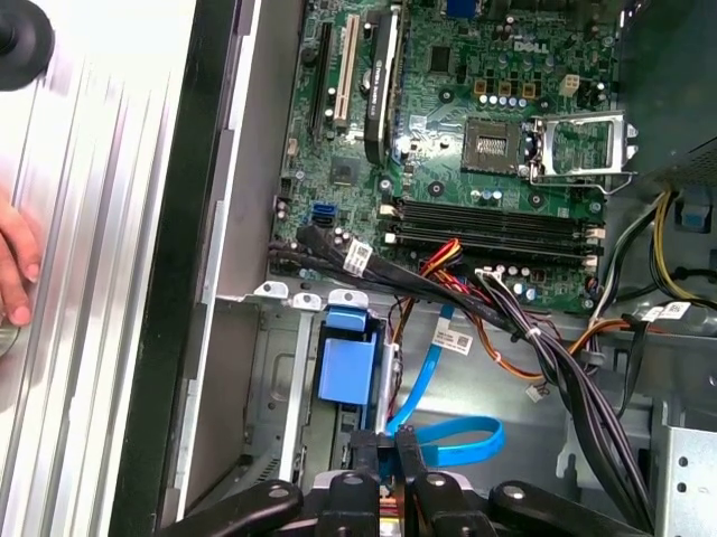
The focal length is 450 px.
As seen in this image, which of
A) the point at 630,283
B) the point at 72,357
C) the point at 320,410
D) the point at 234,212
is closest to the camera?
the point at 320,410

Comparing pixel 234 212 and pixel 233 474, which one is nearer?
pixel 234 212

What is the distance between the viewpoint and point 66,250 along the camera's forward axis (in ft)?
1.215

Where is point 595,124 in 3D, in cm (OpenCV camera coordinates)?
(17.8, -11.1, 32.8)

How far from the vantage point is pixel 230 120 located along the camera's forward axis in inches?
7.62

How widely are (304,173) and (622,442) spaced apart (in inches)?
10.58

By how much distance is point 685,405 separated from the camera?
21.6 centimetres

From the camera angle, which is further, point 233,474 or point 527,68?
point 527,68

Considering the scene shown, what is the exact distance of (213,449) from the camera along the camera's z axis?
26.2 cm

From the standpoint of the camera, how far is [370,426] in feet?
0.637

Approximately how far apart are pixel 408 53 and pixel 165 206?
0.249 m

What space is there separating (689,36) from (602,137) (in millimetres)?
81

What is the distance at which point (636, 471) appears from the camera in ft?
0.701

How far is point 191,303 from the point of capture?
0.183 m

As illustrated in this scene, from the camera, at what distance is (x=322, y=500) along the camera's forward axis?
0.348 ft

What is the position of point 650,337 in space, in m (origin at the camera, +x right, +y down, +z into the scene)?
(0.162, 0.035, 0.243)

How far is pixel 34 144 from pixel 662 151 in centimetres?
48.4

